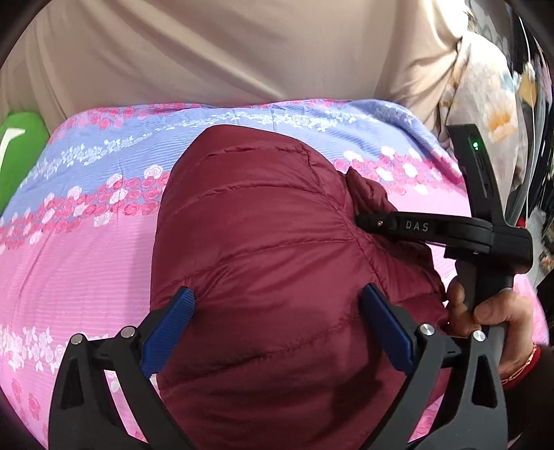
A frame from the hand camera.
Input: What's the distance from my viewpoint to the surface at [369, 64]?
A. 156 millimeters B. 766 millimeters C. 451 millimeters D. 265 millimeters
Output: C. 451 millimeters
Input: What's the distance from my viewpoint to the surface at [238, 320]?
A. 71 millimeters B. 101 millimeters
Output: B. 101 millimeters
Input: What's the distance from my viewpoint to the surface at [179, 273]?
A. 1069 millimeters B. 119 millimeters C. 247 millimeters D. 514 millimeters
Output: B. 119 millimeters
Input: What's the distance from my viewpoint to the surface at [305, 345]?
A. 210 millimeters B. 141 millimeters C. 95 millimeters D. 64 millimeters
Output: C. 95 millimeters
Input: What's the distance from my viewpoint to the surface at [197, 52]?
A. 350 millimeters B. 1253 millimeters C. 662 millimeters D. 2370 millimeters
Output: A. 350 millimeters
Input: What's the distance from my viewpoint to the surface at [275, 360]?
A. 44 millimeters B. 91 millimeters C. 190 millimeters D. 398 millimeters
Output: B. 91 millimeters
